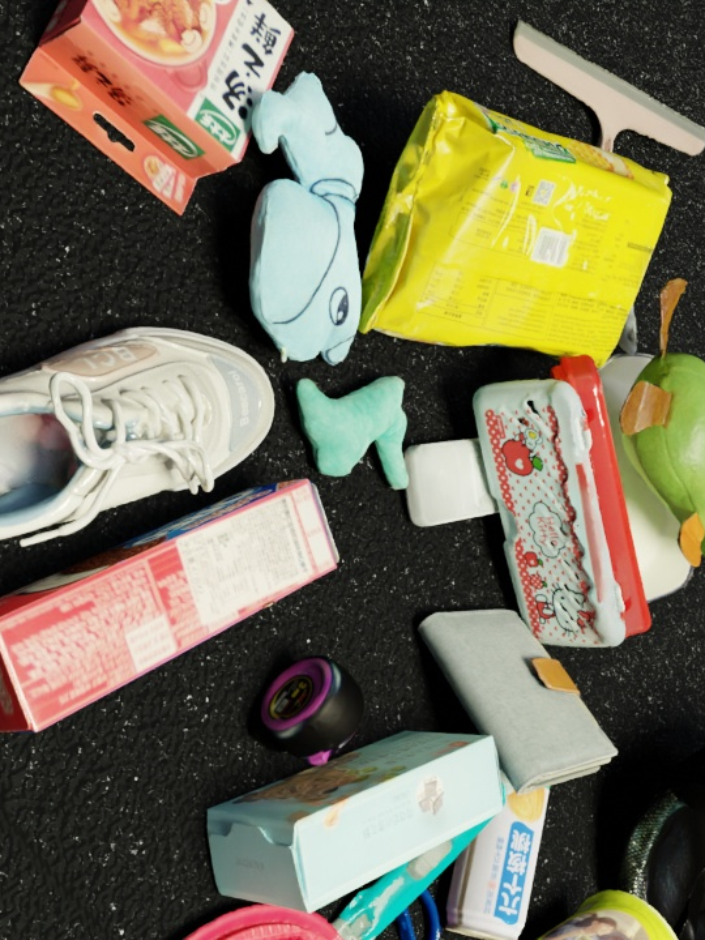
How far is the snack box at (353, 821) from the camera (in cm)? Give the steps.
Opposite edges: (215, 878), (498, 765)
Real span ≈ 17.8 cm
Span in the image = √((498 - 215)² + (878 - 765)²) = 305 px
Focal length ≈ 1200 px
Depth = focal length × real span / span in the image = 1200 × 17.8 / 305 = 70.0 cm
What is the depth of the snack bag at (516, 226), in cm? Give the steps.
Opposite edges: (385, 202), (637, 297)
Real span ≈ 18.3 cm
Span in the image = √((637 - 385)² + (297 - 202)²) = 269 px
Depth = focal length × real span / span in the image = 1200 × 18.3 / 269 = 81.6 cm
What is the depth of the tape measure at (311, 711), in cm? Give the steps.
Opposite edges: (347, 673), (275, 744)
Real span ≈ 5.8 cm
Span in the image = √((347 - 275)² + (744 - 673)²) = 101 px
Depth = focal length × real span / span in the image = 1200 × 5.8 / 101 = 68.9 cm
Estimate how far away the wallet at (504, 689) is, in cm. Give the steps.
Opposite edges: (467, 610), (571, 780)
Real span ≈ 13.4 cm
Span in the image = √((571 - 467)² + (780 - 610)²) = 199 px
Depth = focal length × real span / span in the image = 1200 × 13.4 / 199 = 80.8 cm
